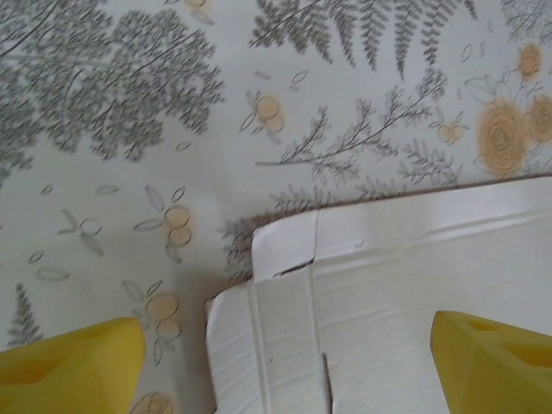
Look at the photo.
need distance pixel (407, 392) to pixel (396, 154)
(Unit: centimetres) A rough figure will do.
13 cm
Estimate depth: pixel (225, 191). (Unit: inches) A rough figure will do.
6 in
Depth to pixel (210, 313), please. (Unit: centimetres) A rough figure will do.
14 cm
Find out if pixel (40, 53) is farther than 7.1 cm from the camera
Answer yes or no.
yes
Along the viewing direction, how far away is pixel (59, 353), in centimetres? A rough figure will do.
7 cm
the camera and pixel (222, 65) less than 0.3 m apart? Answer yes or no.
yes
